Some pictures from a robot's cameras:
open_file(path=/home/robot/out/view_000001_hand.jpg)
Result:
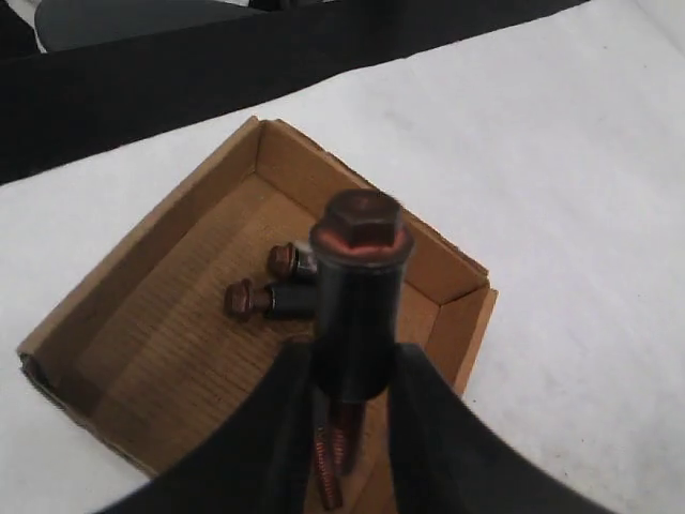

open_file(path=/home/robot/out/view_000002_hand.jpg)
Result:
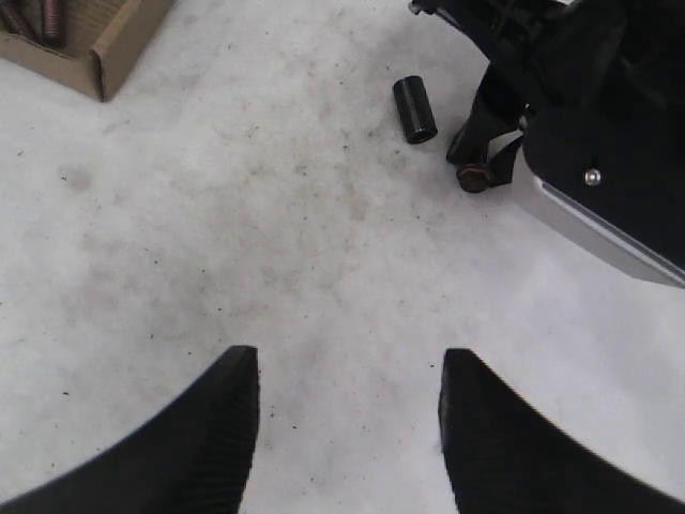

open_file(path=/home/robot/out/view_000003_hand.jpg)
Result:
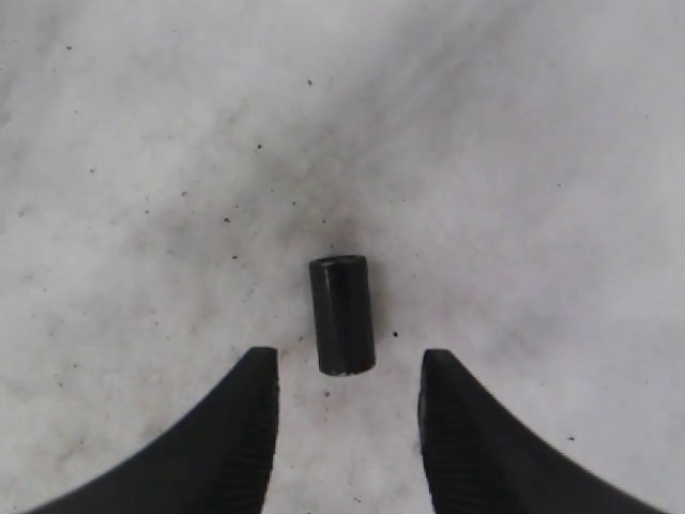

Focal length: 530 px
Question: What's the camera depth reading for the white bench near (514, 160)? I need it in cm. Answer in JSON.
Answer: {"result_cm": 17.6}

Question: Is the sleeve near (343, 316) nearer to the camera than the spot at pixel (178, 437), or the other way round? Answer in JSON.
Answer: {"result": "spot at pixel (178, 437)"}

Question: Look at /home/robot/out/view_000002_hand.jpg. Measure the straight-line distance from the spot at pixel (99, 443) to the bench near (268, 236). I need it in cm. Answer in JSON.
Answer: {"result_cm": 11.3}

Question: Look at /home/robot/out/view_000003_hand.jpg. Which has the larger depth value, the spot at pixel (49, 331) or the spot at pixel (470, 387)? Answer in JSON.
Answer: {"result": "spot at pixel (49, 331)"}

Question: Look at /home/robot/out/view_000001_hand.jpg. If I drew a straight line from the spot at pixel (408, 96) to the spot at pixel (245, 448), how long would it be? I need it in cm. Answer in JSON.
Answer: {"result_cm": 33.8}

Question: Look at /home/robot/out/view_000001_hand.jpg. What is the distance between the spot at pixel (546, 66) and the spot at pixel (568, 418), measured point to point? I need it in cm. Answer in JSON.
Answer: {"result_cm": 30.7}

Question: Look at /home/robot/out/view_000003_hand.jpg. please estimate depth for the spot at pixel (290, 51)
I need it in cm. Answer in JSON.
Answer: {"result_cm": 16.7}

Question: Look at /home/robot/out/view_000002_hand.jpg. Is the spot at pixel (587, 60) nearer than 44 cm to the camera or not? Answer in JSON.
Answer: {"result": true}

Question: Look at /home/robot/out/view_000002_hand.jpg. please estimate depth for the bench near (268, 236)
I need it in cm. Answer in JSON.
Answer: {"result_cm": 26.1}

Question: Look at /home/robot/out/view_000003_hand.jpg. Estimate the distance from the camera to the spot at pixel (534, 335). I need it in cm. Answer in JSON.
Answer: {"result_cm": 18.0}

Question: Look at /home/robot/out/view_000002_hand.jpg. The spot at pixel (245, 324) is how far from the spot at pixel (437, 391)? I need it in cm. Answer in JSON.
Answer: {"result_cm": 9.9}

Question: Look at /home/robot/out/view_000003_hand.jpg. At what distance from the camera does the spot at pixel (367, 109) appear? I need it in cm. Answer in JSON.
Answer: {"result_cm": 17.1}

